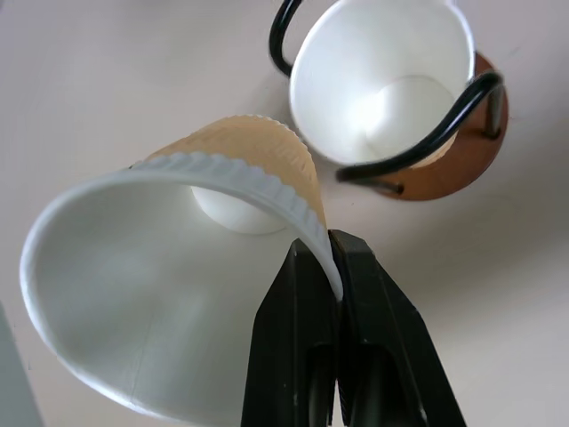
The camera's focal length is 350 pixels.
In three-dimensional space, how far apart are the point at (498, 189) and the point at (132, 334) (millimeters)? 233
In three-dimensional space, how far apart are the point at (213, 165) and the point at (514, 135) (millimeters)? 233
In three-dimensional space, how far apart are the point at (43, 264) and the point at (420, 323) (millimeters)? 72
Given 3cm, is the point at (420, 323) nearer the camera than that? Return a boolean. False
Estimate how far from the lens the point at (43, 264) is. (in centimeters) 6.7
